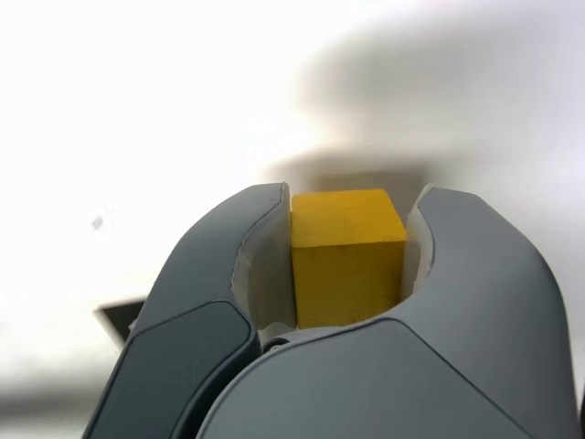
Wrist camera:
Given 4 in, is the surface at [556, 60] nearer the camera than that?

No.

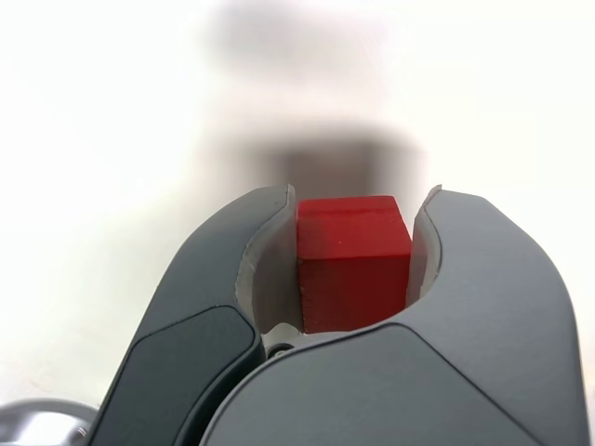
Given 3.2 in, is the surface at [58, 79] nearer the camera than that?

No.

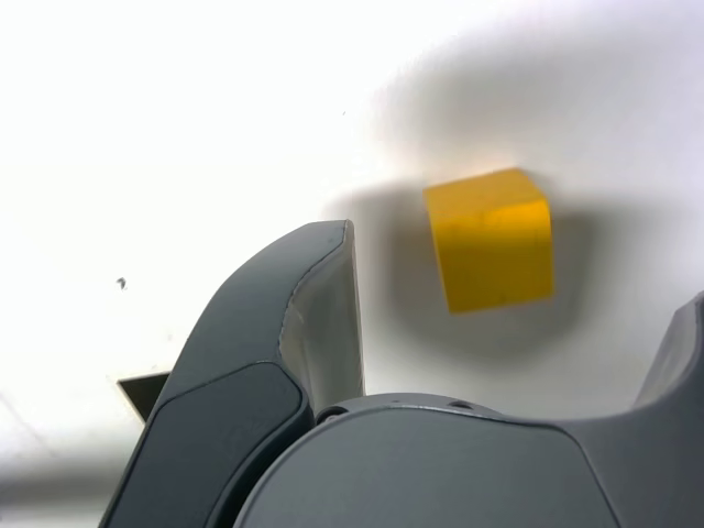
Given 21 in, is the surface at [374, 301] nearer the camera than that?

Yes.

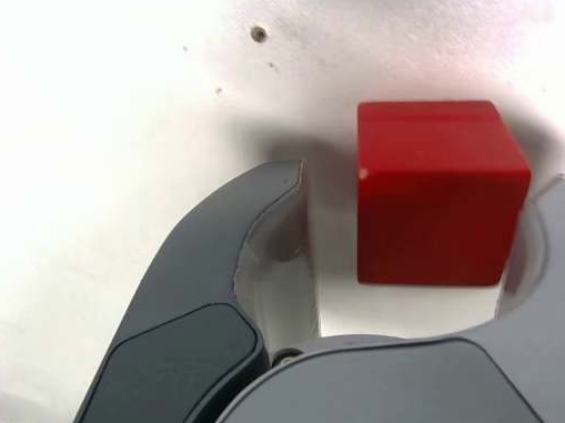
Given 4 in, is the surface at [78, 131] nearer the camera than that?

No.

